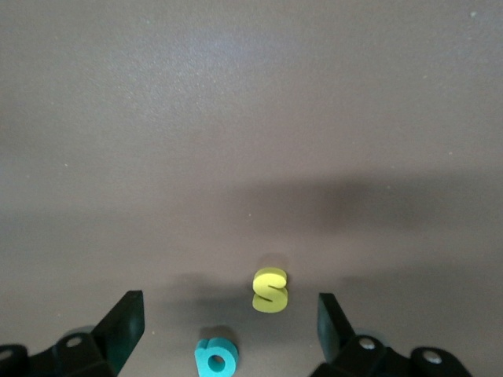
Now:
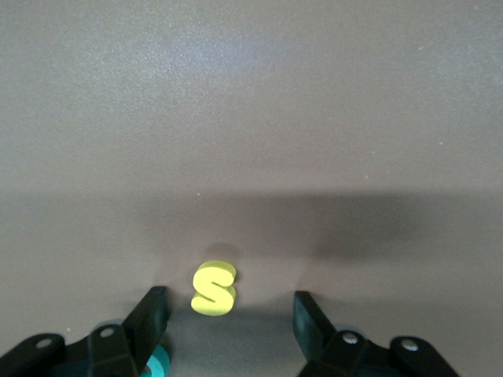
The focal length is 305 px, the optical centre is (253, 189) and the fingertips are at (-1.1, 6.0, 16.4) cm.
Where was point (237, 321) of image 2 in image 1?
[291, 315]
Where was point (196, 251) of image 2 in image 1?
[251, 261]
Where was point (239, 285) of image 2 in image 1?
[290, 286]
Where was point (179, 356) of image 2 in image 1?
[245, 348]
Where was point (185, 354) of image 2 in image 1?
[250, 346]
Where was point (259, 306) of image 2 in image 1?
[308, 302]
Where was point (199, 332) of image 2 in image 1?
[260, 327]
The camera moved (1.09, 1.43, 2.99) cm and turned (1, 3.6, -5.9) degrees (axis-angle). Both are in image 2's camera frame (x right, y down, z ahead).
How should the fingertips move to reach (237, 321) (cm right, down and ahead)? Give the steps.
Same point in image 1: (291, 315)
Lens distortion: small
With the camera's turn undone = (291, 315) rotated by (-1, -3.6, 5.9) degrees = (258, 323)
Parallax in x = 258 - 237 = 21 px
Pixels from centre = 258 - 253 = 5 px
Depth = (focal length * move right - pixels from centre * move ahead) / parallax = (305 * 1.09 - 5 * 2.99) / 21 = (332.45 - 14.95) / 21 = 317.5 / 21 = 15.1 cm
Right of the camera = (x - centre x) * depth / focal length = (237 - 253) * 15.1 / 305 = -0.8 cm
Down from the camera = (y - centre y) * depth / focal length = (321 - 189) * 15.1 / 305 = 6.5 cm
Offset = (right, down, depth) - fingertips = (-0.8, 6.5, 15.1) - (-1.1, 6.0, 16.4) = (0.3, 0.5, -1.3) cm
Between the fingers? yes
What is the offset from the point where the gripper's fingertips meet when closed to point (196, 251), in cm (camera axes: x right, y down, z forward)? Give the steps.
Same point in image 1: (251, 261)
Lens distortion: small
With the camera's turn undone = (251, 261) rotated by (-1, -3.6, 5.9) degrees = (224, 265)
Parallax in x = 224 - 196 = 28 px
Pixels from centre = 224 - 253 = -29 px
Depth = (focal length * move right - pixels from centre * move ahead) / parallax = (305 * 1.09 - (-29) * 2.99) / 28 = (332.45 - (-86.71)) / 28 = 419.16 / 28 = 15.0 cm
Right of the camera = (x - centre x) * depth / focal length = (196 - 253) * 15.0 / 305 = -2.8 cm
Down from the camera = (y - centre y) * depth / focal length = (251 - 189) * 15.0 / 305 = 3.0 cm
Offset = (right, down, depth) - fingertips = (-2.8, 3.0, 15.0) - (-1.1, 6.0, 16.4) = (-1.7, -3.0, -1.4) cm
Between the fingers? no
